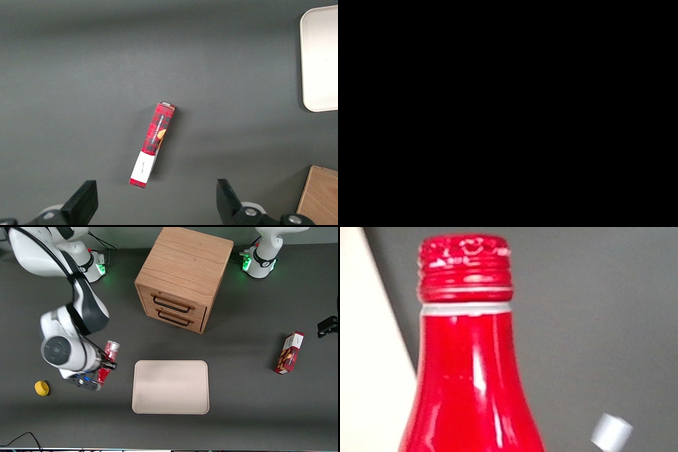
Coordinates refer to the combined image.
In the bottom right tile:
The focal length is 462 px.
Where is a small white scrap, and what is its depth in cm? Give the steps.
Location: (610, 434)
Edge pixels: (596, 426), (627, 442)
Apparent size = √((627 − 596)² + (442 − 426)²) = 35 px
True size ≈ 3.0 cm
Distance from the camera = focal length × true size ÷ apparent size = 462 × 3.0 ÷ 35 = 39.6 cm
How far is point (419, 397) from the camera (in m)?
0.136
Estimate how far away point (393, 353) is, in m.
0.359
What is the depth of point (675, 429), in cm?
38.8
